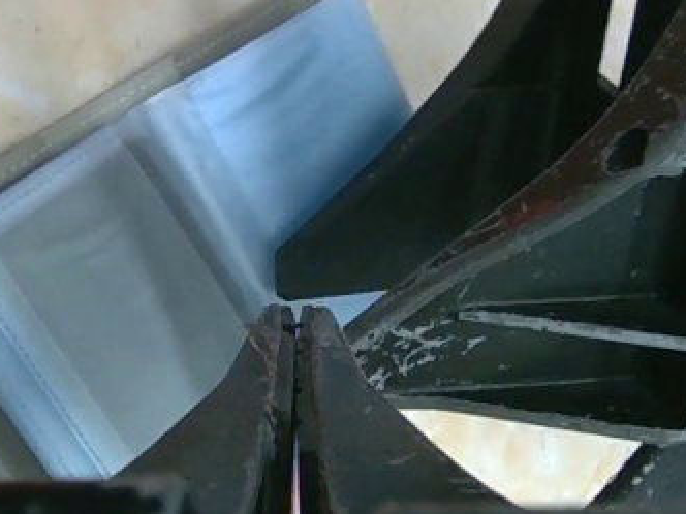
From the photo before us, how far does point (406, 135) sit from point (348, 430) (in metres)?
0.129

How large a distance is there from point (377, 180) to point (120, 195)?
0.061 m

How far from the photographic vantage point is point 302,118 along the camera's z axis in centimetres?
23.7

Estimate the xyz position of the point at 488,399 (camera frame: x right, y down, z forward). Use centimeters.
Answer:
(3.0, 2.9, 18.8)

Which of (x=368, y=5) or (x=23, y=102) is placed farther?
(x=368, y=5)

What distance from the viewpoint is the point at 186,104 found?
0.214 meters

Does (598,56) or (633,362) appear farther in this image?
(598,56)

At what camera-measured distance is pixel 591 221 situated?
17.5cm

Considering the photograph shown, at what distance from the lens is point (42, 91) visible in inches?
7.70

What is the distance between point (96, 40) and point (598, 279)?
0.126 m

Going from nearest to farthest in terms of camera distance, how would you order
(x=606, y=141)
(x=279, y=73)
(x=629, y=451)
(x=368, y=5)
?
(x=606, y=141) < (x=279, y=73) < (x=368, y=5) < (x=629, y=451)

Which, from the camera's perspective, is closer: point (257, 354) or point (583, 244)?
point (257, 354)

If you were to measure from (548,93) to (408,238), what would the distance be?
4.9 cm

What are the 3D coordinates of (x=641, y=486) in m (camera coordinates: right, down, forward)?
(0.116, 0.089, 0.358)

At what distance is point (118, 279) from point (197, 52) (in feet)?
0.225

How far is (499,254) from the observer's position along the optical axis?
17.4cm

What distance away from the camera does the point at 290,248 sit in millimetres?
220

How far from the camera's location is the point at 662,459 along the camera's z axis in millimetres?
372

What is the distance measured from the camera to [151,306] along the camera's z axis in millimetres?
201

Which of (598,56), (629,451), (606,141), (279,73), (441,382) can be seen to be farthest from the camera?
(629,451)

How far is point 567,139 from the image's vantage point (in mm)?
219

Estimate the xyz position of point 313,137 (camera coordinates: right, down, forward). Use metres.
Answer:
(-0.008, -0.032, 0.238)

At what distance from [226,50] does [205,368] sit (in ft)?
0.283
